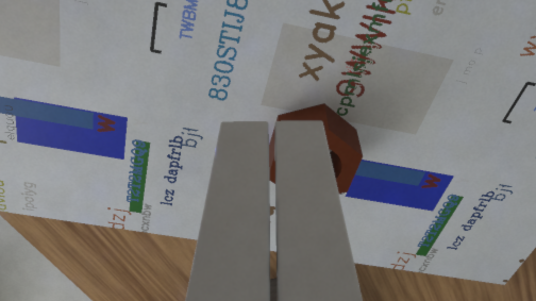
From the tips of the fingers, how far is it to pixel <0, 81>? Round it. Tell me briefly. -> Around 4 in, I'd say.
